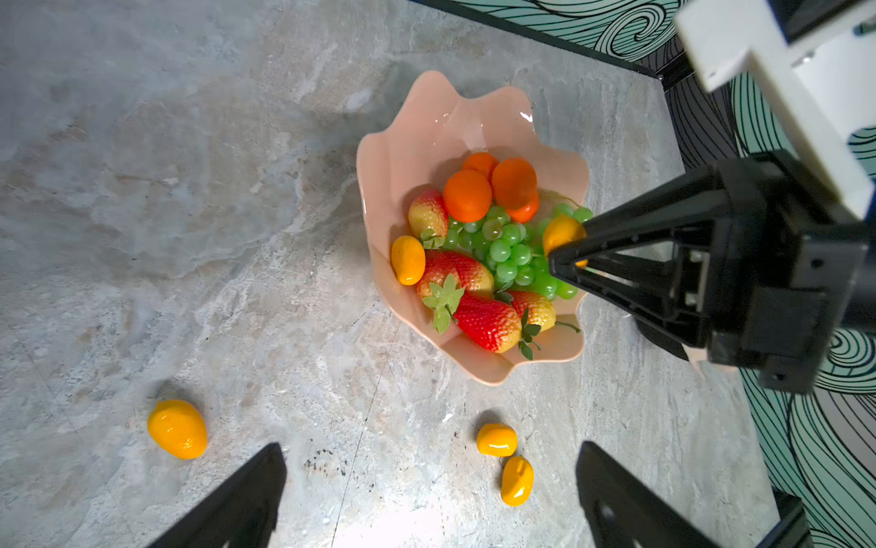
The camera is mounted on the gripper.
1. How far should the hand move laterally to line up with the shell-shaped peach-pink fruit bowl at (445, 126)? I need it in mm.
13 millimeters to the right
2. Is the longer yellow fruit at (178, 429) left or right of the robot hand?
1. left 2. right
1
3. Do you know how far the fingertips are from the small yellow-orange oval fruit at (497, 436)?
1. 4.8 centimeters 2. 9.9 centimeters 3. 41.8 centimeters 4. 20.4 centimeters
4
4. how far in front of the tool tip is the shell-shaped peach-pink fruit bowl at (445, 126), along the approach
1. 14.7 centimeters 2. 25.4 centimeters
2
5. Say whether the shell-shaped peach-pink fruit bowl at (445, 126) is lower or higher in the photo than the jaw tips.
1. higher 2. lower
1
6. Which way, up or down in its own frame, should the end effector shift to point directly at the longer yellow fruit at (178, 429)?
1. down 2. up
1
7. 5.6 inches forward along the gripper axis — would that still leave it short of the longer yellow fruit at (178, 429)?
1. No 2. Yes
1
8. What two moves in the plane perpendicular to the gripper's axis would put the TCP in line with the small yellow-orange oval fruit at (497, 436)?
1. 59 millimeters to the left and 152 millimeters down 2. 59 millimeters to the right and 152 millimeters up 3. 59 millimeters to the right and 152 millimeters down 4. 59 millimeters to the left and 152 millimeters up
3
